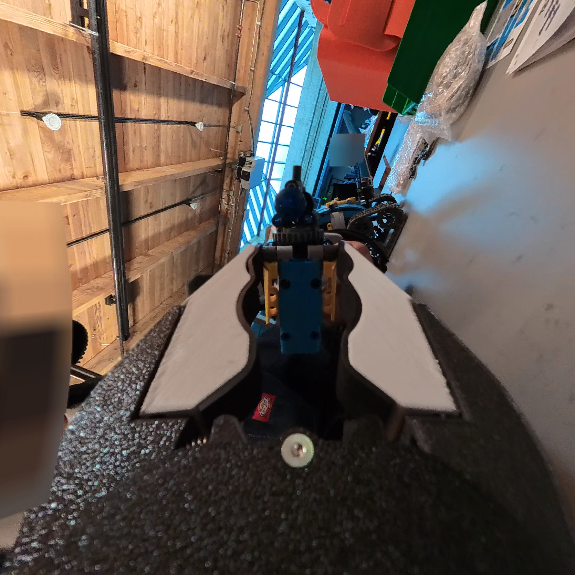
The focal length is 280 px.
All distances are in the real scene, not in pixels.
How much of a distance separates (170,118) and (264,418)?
4.513 meters

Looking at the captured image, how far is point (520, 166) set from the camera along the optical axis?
165mm

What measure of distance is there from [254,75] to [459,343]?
5946 millimetres

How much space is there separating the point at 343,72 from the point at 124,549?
2.717 ft

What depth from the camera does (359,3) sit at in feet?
1.679

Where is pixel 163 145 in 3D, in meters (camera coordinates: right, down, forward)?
(-1.726, -1.995, 3.867)

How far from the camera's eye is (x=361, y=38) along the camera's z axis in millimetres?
532

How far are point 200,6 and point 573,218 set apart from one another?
16.798ft

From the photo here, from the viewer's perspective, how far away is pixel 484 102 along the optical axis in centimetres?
26.1

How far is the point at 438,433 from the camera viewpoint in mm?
58

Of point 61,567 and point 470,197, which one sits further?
point 470,197

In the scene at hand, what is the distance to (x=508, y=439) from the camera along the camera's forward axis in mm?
56

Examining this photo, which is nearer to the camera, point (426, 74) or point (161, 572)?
point (161, 572)

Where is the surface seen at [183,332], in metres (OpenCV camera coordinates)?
(-0.031, 0.013, 0.084)

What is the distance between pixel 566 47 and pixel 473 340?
0.623ft

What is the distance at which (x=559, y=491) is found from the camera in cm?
8.7

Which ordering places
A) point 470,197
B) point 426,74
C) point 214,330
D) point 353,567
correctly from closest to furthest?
point 353,567, point 214,330, point 470,197, point 426,74

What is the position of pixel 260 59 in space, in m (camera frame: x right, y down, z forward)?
(-0.464, -3.873, 4.537)

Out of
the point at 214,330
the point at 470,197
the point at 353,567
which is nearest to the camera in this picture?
the point at 353,567

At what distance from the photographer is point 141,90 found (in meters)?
3.189

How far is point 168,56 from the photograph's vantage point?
10.991 ft

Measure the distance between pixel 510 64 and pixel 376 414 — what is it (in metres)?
0.320
